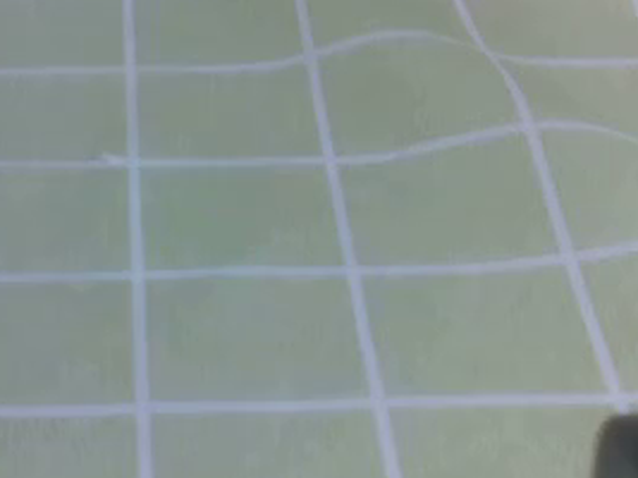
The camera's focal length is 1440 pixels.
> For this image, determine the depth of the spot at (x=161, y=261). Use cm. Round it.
32 cm
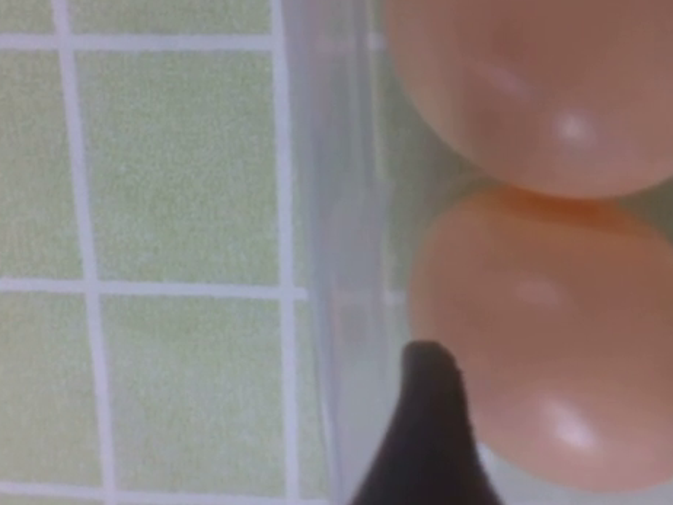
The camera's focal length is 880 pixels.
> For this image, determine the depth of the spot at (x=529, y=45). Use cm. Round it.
12 cm
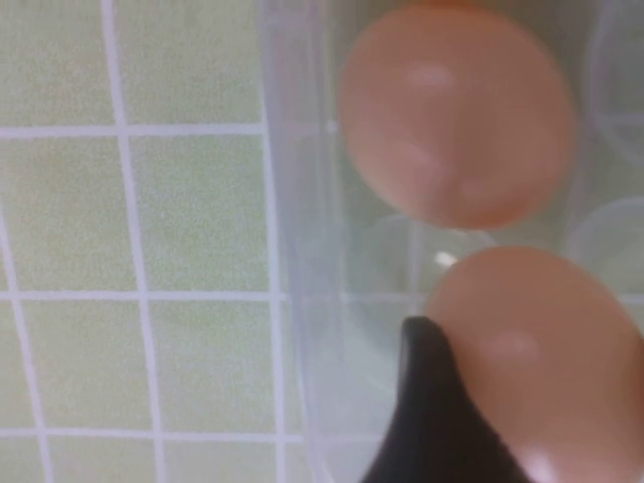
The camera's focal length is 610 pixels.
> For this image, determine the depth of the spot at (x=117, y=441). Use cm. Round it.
20 cm
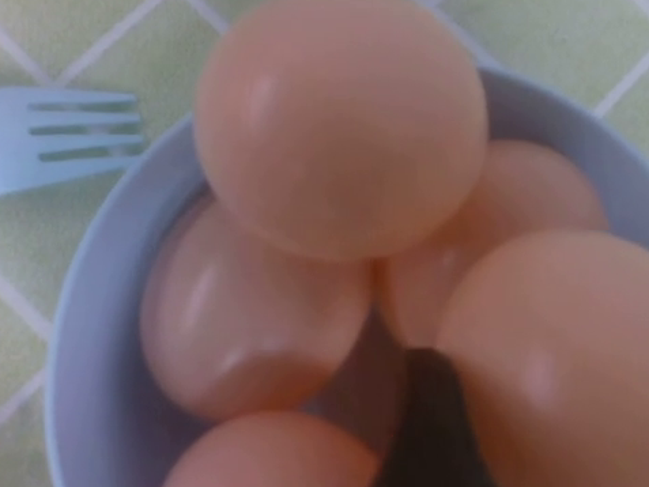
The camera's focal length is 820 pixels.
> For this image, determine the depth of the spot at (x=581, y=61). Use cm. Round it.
20 cm
